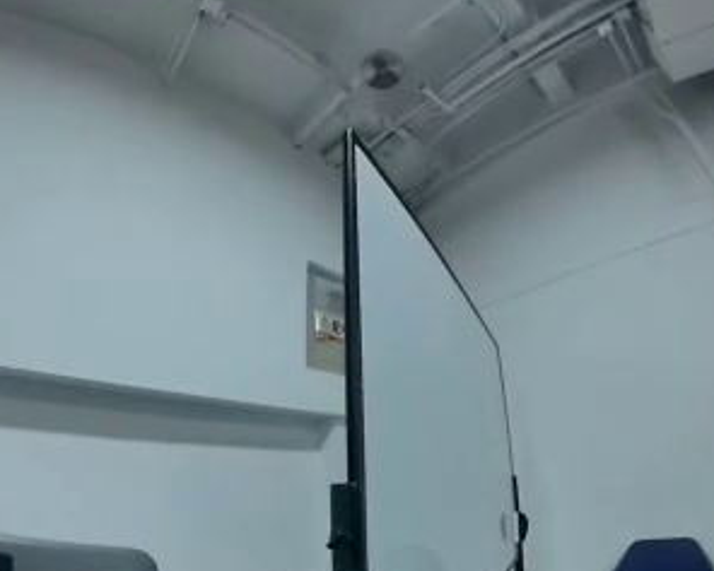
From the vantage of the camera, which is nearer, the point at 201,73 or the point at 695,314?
the point at 695,314

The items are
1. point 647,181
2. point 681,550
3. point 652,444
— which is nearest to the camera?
point 681,550

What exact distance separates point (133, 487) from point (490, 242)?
228.8 centimetres

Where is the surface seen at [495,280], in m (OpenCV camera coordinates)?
(0.842, -0.053, 2.183)

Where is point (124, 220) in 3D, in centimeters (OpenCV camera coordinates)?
(-85.7, -28.0, 127.8)

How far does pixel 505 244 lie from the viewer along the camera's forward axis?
7.294 feet

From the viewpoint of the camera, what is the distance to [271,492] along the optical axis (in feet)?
4.277

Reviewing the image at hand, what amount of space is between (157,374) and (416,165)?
2.082m

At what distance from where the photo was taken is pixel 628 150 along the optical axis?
6.045 feet

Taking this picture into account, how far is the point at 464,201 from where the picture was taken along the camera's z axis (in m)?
2.585

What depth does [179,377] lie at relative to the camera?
117.0cm

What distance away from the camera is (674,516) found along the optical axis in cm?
103.2

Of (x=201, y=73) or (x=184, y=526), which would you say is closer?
(x=184, y=526)

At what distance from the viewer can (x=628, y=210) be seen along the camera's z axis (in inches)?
68.30

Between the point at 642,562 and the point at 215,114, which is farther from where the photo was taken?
the point at 215,114

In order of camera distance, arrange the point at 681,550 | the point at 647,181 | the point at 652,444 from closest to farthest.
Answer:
the point at 681,550 < the point at 652,444 < the point at 647,181

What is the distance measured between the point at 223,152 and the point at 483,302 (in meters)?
1.656

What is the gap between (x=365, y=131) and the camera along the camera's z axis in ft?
7.464

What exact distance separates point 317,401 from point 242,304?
53.0 cm

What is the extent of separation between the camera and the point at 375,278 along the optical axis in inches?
21.42

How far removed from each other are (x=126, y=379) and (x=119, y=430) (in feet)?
0.625

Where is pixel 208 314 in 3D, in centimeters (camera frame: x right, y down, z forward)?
(-57.1, 9.4, 136.5)

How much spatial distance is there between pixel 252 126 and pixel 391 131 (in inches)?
32.31
